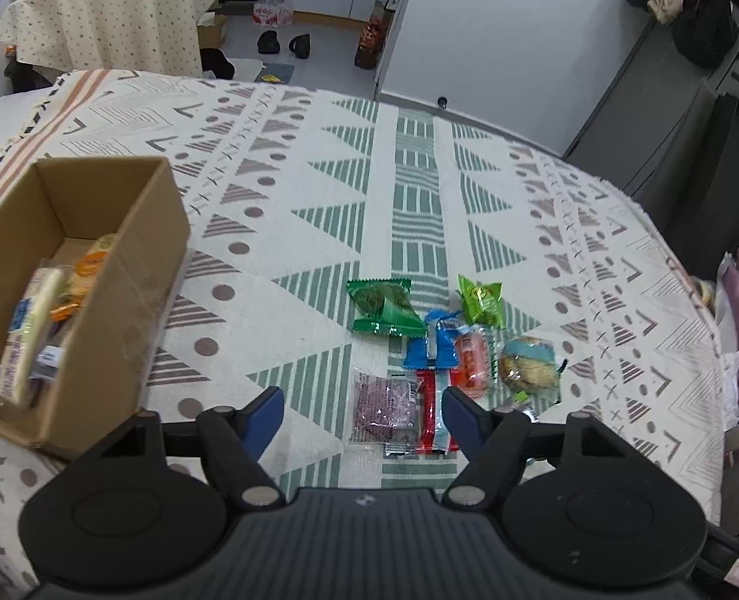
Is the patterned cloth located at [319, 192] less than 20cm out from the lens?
nope
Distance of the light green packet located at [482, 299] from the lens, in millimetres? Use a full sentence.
Seen from the camera, the light green packet located at [482, 299] lies at a depth of 288mm.
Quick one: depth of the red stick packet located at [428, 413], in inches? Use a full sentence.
Looking through the camera, the red stick packet located at [428, 413] is about 9.4in away.
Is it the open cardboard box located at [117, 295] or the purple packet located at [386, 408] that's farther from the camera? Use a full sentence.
Of the open cardboard box located at [117, 295] and the purple packet located at [386, 408], the camera is farther from the purple packet.
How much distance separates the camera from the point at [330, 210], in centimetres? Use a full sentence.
The distance from the camera to the point at [330, 210] is 34.0cm.
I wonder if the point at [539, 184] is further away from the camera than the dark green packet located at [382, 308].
yep
